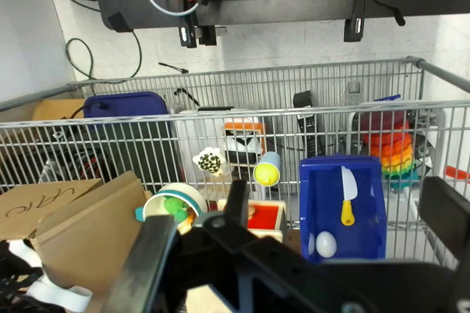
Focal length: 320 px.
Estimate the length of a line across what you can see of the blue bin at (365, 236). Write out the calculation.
True span: about 13.9 cm
Edges: (299, 210), (385, 205)
Span in pixels = sqrt((385 - 299)^2 + (210 - 205)^2) = 86 px
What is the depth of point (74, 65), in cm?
136.4
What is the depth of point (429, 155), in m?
1.06
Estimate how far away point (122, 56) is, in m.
1.33
